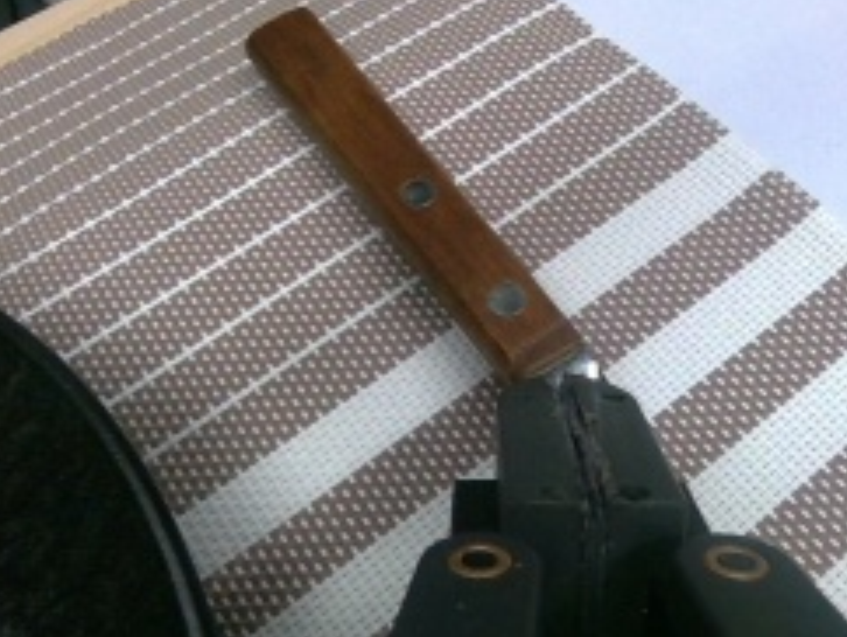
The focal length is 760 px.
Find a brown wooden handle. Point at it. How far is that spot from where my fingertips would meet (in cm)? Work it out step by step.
Where the fingertips would meet: at (557, 443), depth ≈ 11.4 cm
Brown wooden handle: at (481, 278), depth ≈ 11.0 cm
Ahead = object depth - fingertip depth = 11.0 - 11.4 = -0.4 cm
Right of the fingertips ≈ -1.1 cm
Down from the fingertips ≈ -2.4 cm
Total distance = sqrt(ahead^2 + right^2 + down^2) = sqrt((-0.4)^2 + (-1.1)^2 + (-2.4)^2) = 2.7 cm
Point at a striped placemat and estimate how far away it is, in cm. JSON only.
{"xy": [110, 187], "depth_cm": 15.0}
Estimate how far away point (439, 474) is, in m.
0.120
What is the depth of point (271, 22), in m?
0.153
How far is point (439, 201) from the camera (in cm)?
13.1
